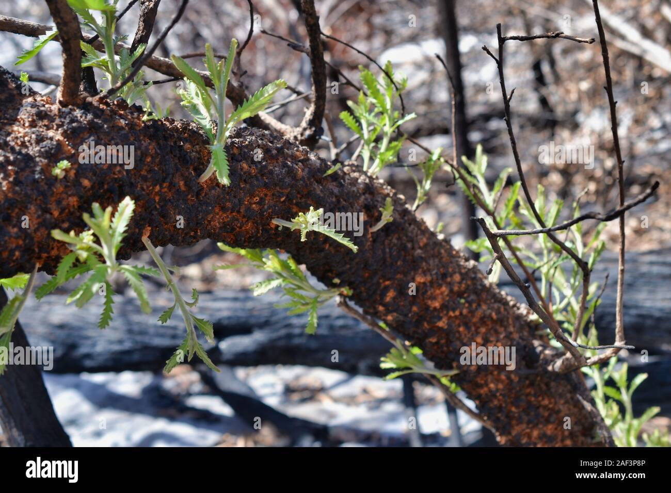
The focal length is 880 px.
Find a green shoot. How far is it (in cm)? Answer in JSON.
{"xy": [215, 105], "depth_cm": 65.6}
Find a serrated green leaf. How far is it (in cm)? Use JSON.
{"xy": [255, 102], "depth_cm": 65.1}
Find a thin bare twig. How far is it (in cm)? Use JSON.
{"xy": [584, 216], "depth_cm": 60.0}
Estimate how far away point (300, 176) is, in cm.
73.9
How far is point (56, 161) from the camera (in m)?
0.61
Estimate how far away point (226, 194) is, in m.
0.70
